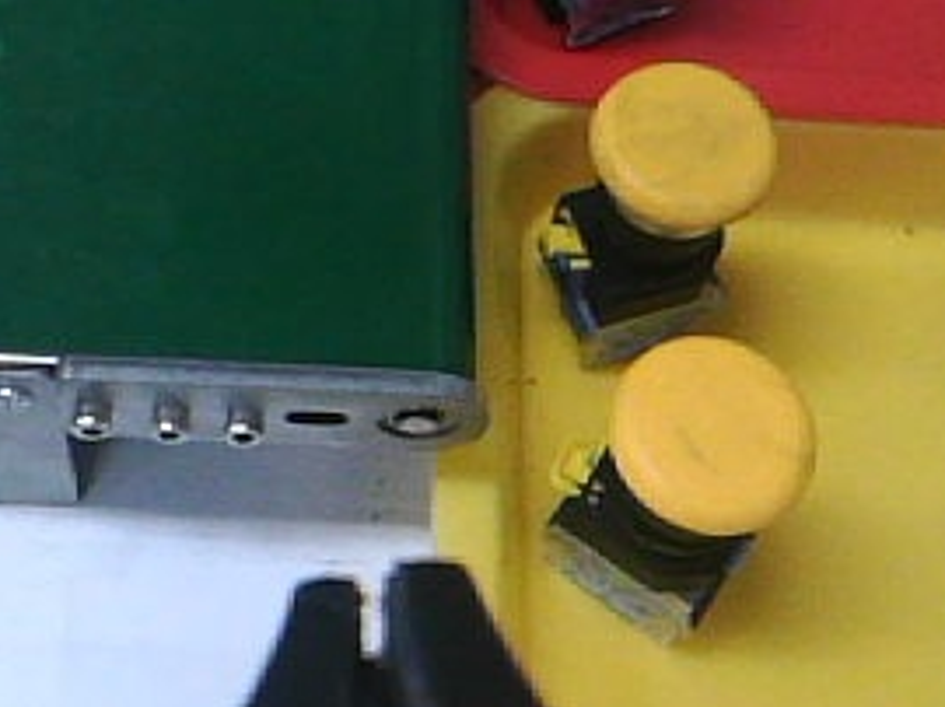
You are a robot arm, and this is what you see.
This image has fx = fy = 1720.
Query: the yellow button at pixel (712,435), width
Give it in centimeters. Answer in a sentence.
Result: The breadth of the yellow button at pixel (712,435) is about 3.7 cm.
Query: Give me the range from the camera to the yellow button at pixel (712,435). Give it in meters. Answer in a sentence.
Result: Measured from the camera, the yellow button at pixel (712,435) is 0.314 m away.
